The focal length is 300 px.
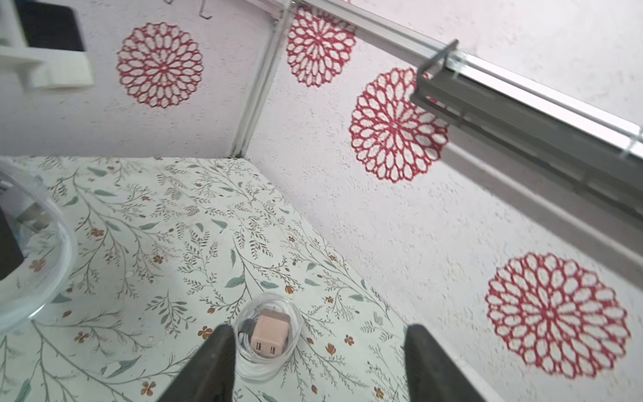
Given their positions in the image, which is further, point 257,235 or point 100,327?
point 257,235

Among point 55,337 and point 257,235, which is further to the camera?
point 257,235

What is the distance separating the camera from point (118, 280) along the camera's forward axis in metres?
0.387

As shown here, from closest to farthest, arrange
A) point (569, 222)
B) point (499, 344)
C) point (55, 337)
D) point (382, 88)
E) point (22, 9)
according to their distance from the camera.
1. point (22, 9)
2. point (55, 337)
3. point (569, 222)
4. point (499, 344)
5. point (382, 88)

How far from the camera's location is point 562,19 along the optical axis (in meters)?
0.409

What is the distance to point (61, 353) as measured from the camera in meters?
0.304

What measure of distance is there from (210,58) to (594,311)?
32.23 inches

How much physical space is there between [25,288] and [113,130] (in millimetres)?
553

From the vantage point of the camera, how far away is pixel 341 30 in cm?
62.9

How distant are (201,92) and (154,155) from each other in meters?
0.182

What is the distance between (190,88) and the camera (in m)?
0.669

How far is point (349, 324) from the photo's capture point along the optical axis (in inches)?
19.96

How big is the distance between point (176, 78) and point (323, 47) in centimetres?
33.6

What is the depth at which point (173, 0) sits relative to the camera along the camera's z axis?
54.2 centimetres

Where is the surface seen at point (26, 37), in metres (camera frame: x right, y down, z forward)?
(-0.151, -0.078, 0.144)

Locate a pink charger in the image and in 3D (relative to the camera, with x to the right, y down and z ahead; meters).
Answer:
(269, 335), at (-0.065, 0.154, 0.386)

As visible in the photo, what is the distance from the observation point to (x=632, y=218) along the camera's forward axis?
33.5 cm

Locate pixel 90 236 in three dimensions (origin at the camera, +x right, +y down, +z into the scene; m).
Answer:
(-0.320, 0.044, 0.415)
